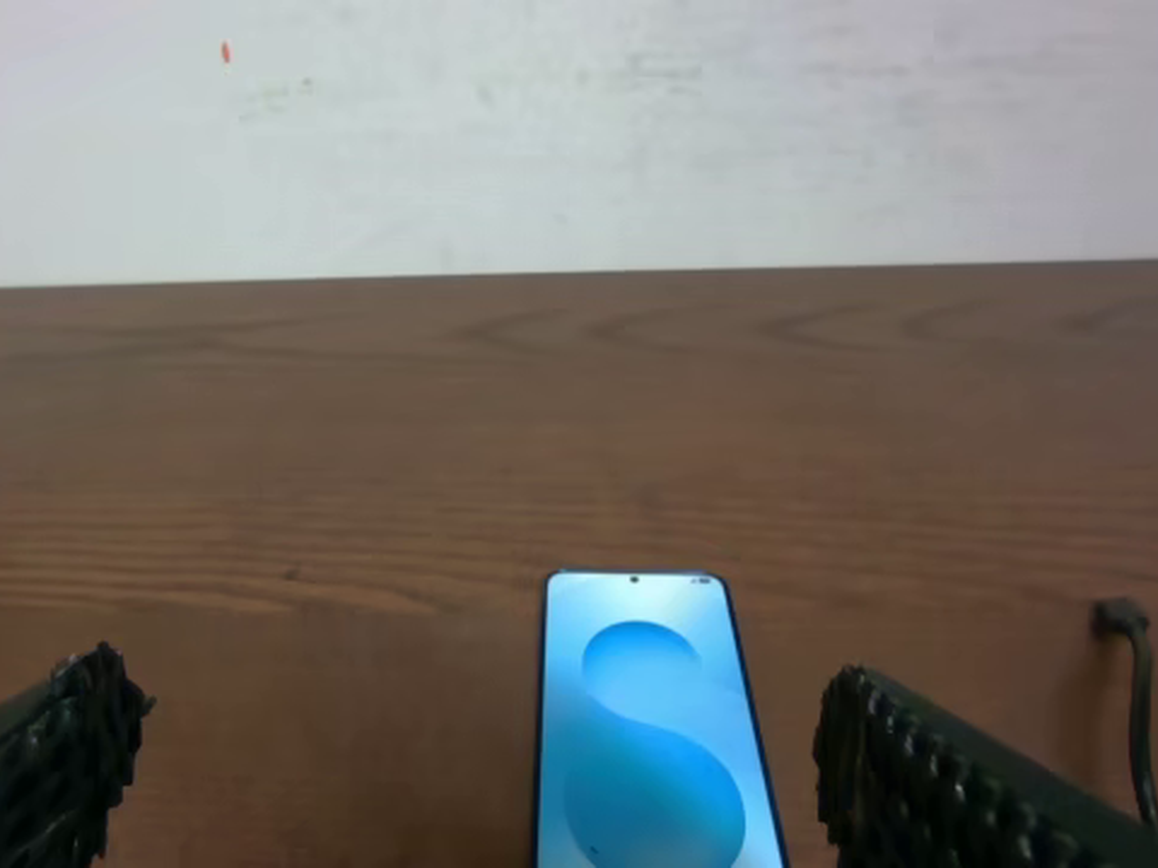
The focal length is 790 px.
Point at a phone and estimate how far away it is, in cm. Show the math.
Pixel: (654, 799)
Edges: (541, 718), (756, 718)
Apparent size = 756 - 541 = 215 px
True size ≈ 7.3 cm
Distance from the camera = focal length · true size / apparent size = 790 · 7.3 / 215 = 26.8 cm
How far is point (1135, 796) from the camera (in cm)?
24.8
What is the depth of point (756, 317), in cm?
53.7
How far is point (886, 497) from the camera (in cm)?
37.4
